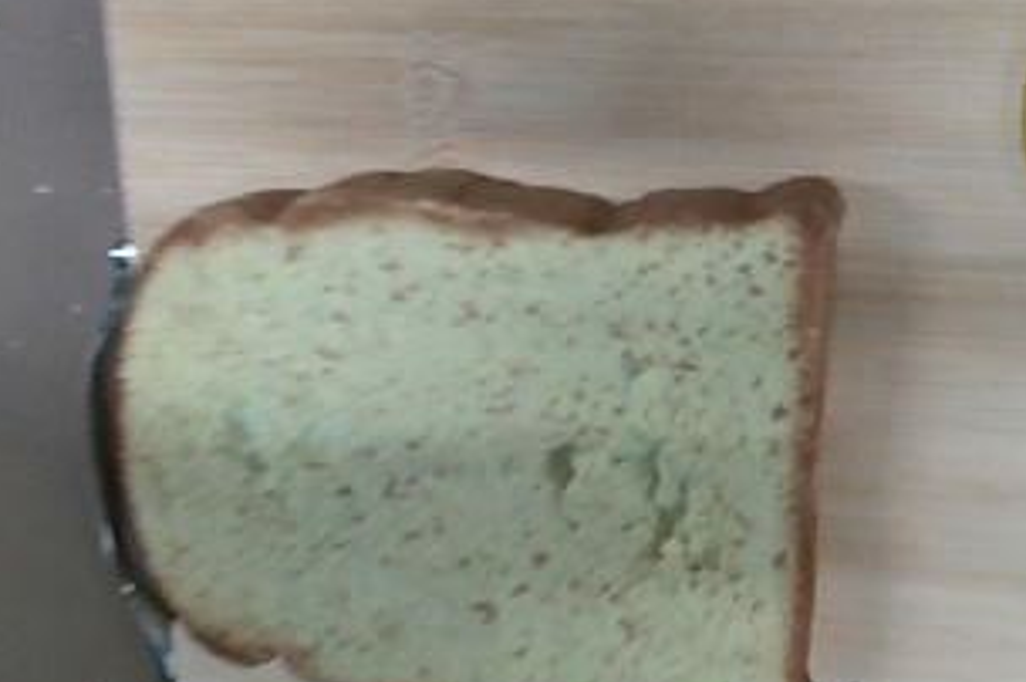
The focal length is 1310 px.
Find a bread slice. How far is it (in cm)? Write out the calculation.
Position in the image: (467, 433)
Endpoints: (112, 415), (812, 469)
Apparent span = √((812 − 112)² + (469 − 415)²) = 702 px
True span ≈ 14.2 cm
Distance = focal length × true span / apparent span = 1310 × 14.2 / 702 = 26.5 cm
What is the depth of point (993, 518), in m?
0.26
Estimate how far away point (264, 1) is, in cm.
25.6
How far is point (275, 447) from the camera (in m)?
0.26
